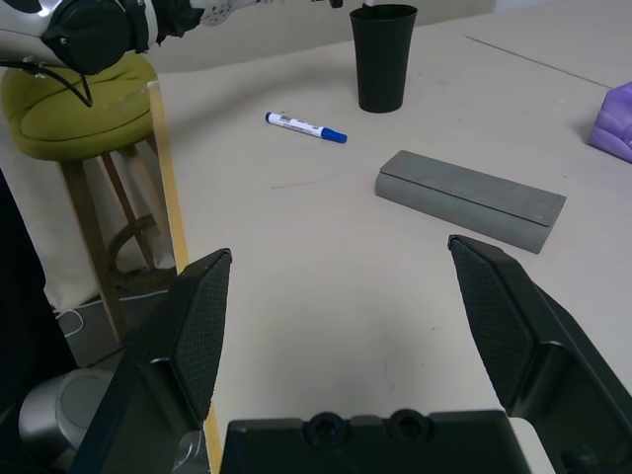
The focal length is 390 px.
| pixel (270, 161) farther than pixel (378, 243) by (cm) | 12.1 |
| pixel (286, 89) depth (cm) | 62.9 |
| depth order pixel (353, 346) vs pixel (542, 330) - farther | pixel (353, 346) |
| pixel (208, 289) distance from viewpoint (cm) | 10.7 |
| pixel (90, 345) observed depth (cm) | 120.3 |
